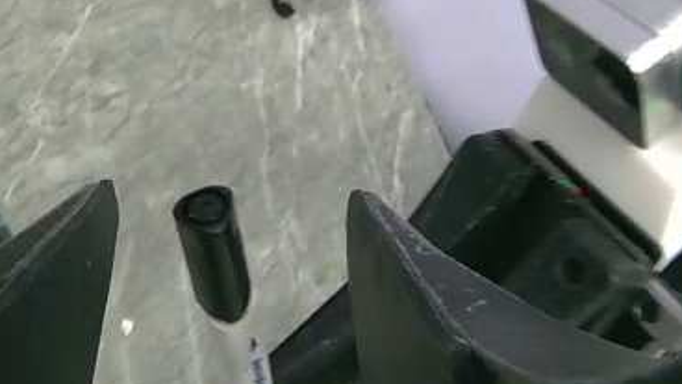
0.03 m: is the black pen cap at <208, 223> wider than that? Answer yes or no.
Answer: No.
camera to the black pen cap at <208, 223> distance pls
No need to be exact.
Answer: 0.14 m.
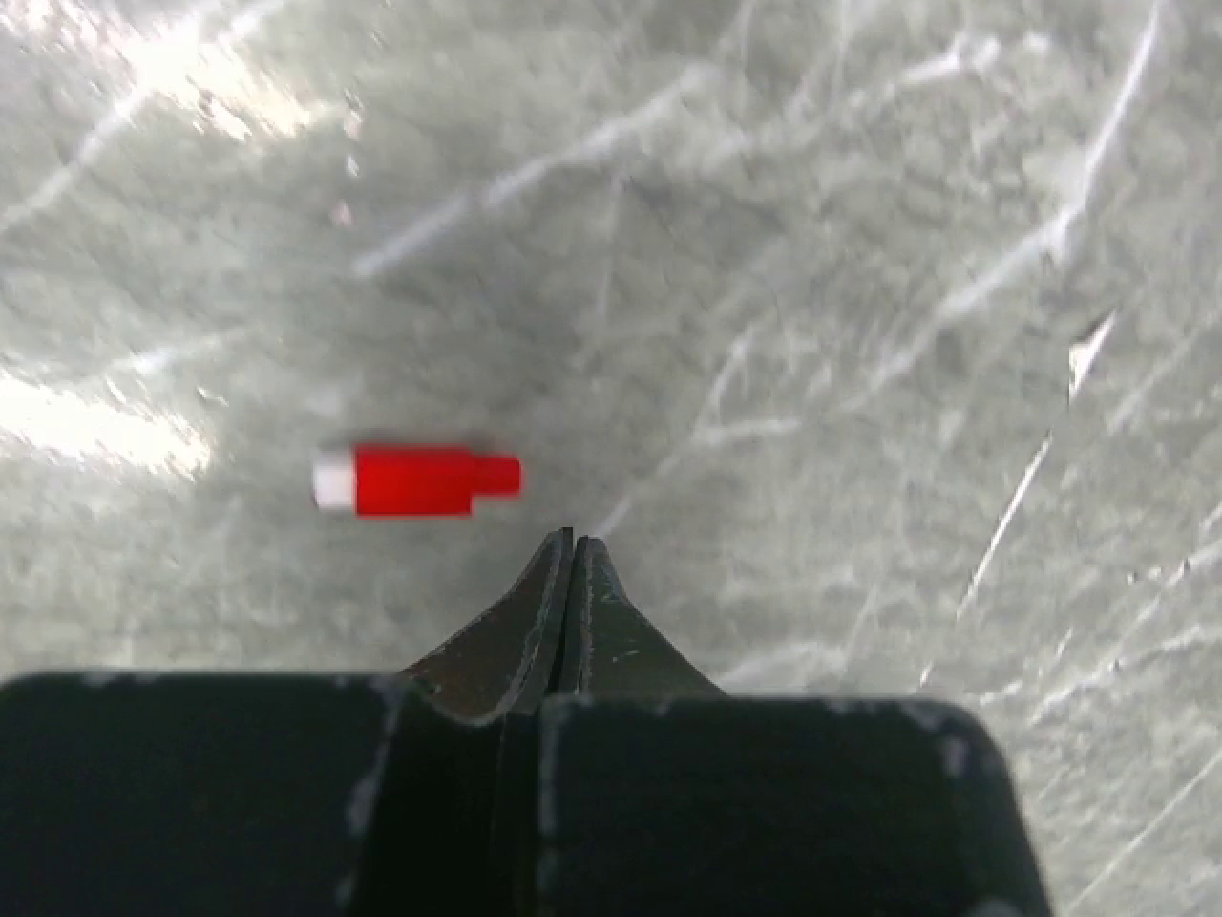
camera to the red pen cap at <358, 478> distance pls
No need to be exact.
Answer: 0.15 m.
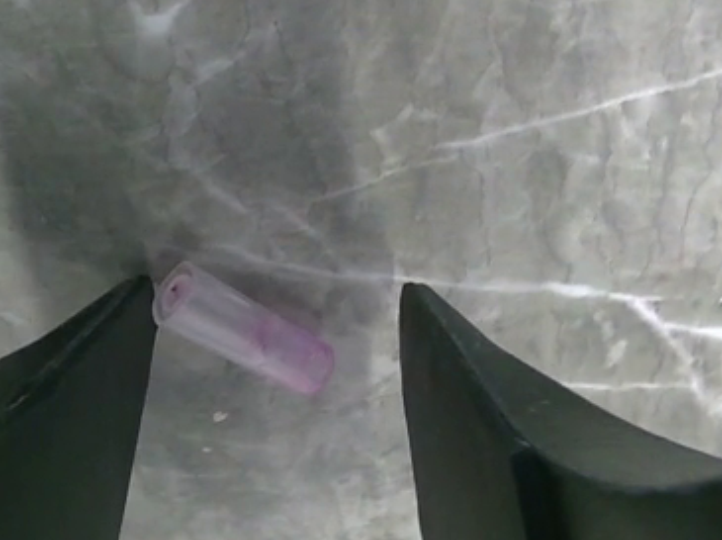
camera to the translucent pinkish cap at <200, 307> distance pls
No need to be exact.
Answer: 0.15 m.
